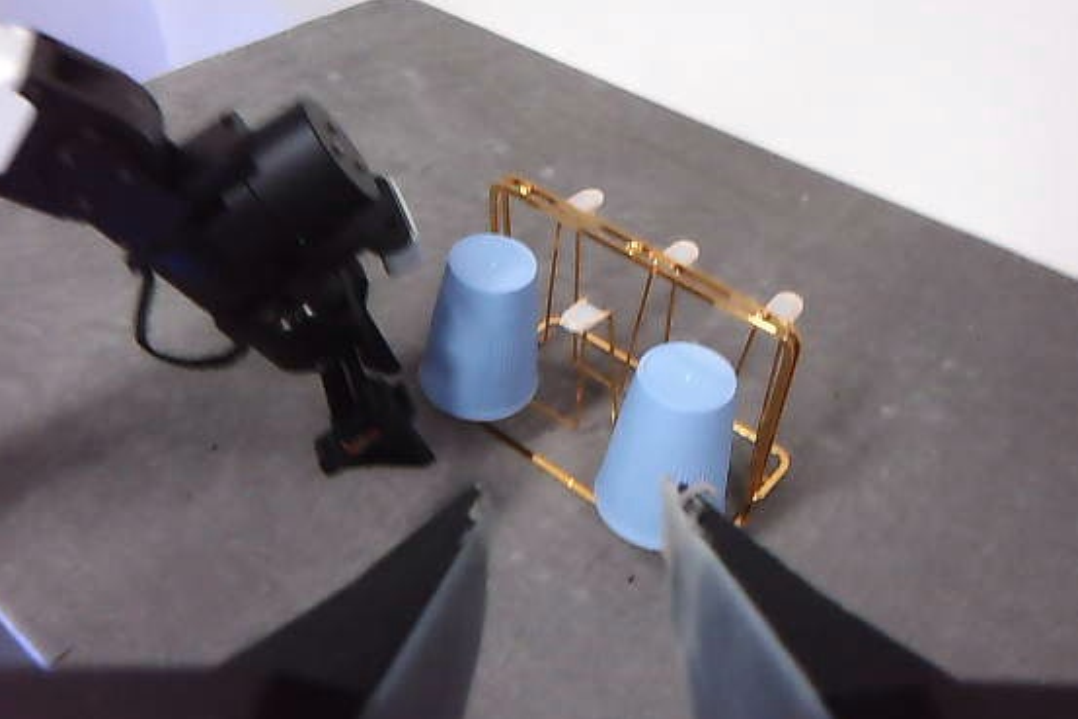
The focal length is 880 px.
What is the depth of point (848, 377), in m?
0.693
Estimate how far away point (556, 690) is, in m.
0.501
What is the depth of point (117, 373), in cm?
64.3
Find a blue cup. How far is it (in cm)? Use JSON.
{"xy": [675, 427], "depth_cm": 47.4}
